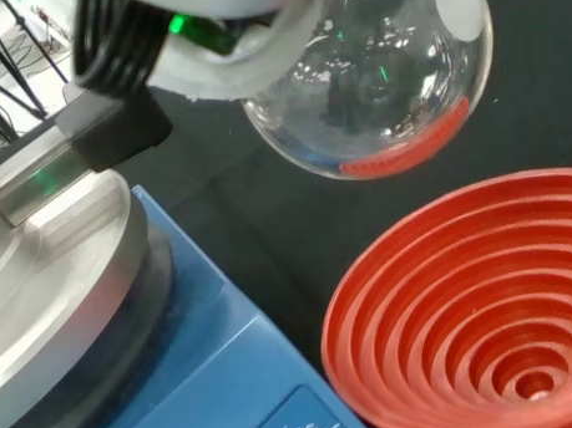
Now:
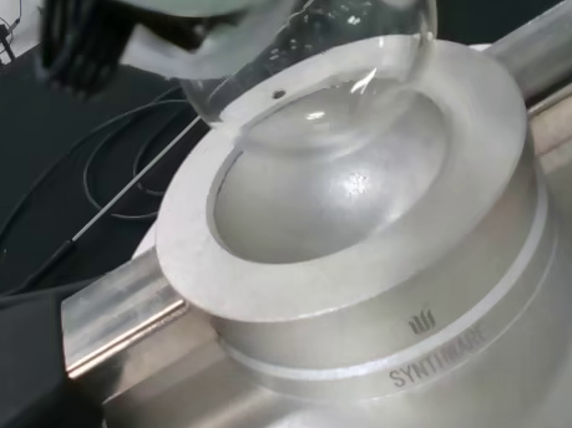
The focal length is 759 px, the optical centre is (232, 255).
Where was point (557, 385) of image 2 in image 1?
out of view
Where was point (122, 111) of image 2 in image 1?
out of view
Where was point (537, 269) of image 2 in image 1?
[5, 286]
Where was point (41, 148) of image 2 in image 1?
out of view
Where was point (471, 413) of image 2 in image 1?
out of view
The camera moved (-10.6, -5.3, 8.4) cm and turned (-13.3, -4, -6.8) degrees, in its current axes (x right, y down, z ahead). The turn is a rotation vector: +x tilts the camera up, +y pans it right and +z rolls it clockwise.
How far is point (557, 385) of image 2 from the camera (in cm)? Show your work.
Same point in image 1: out of view, so can't triangulate
Estimated depth ~ 13.0 cm
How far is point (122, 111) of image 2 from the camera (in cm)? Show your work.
Same point in image 1: out of view, so can't triangulate
Estimated depth ~ 50.7 cm
